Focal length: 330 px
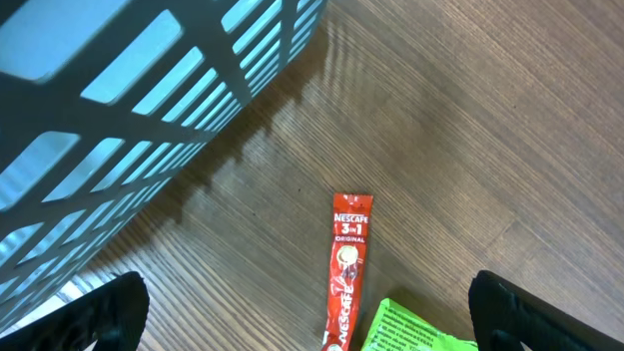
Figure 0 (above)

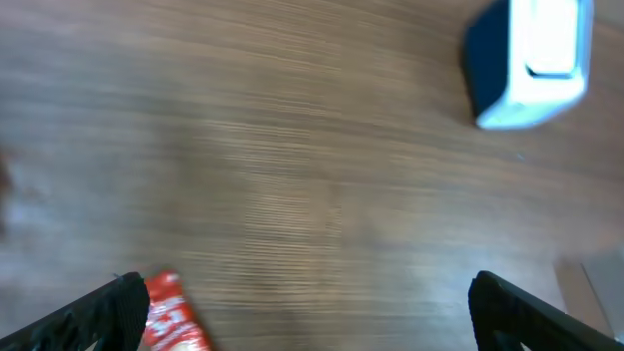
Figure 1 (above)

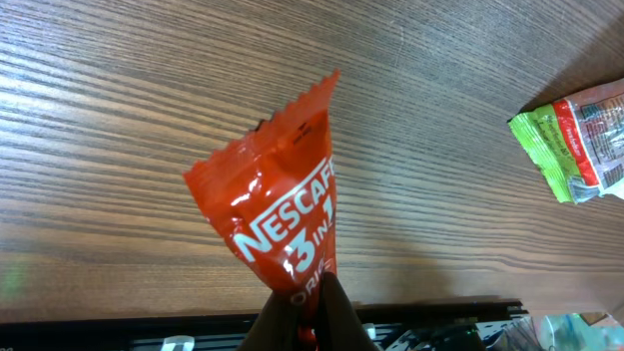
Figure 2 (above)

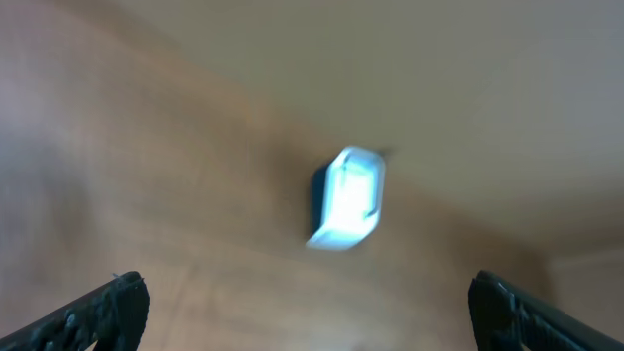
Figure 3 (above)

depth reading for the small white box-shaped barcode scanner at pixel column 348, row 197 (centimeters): 42.9
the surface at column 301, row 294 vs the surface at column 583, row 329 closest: surface at column 583, row 329
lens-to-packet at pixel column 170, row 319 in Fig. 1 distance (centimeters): 21.1
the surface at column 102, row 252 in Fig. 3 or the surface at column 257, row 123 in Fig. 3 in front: surface at column 102, row 252 in Fig. 3
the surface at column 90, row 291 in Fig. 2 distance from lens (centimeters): 24.5
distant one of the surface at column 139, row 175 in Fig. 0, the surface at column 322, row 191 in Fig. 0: surface at column 322, row 191 in Fig. 0
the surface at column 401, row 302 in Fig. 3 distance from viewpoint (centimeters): 50.4
